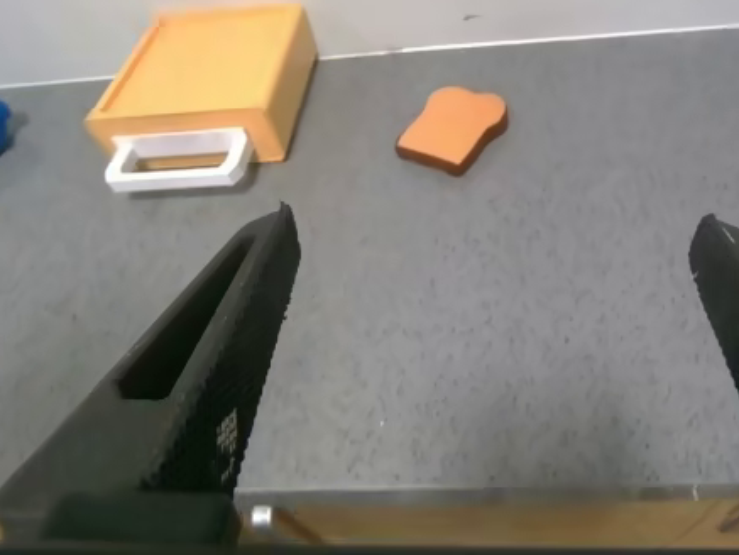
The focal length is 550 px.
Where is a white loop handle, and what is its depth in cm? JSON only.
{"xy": [222, 139], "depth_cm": 58.2}
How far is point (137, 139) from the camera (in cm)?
58.7
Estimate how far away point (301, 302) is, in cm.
49.3
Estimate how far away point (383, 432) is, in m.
0.412
